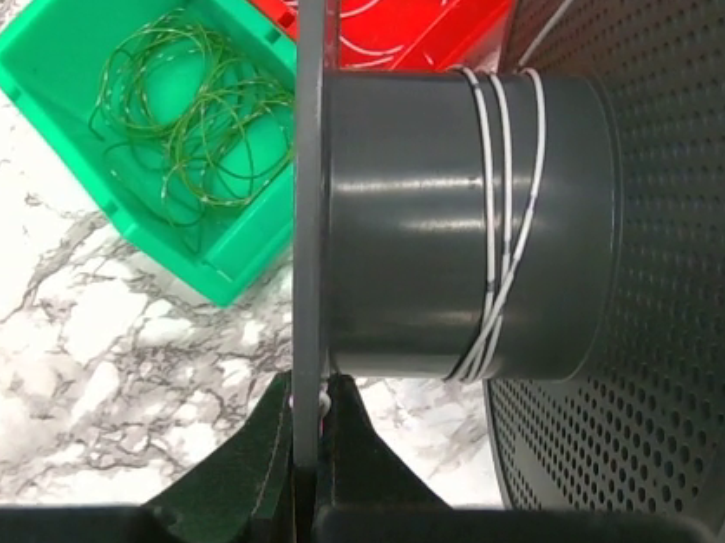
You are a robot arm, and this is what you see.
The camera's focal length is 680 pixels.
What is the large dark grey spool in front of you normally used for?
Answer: A spool is normally used for winding and storing cable, cord or wire.
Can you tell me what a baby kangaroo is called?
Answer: A joey
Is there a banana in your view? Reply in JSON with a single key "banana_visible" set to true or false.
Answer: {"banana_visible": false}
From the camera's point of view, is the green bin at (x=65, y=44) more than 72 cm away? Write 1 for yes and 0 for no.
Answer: 0
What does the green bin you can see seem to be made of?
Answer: The green bin seems to be made of plastic.
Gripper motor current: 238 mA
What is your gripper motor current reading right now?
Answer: 238 mA
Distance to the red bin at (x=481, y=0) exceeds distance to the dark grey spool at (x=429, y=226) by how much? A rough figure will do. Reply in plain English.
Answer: 20 cm behind.
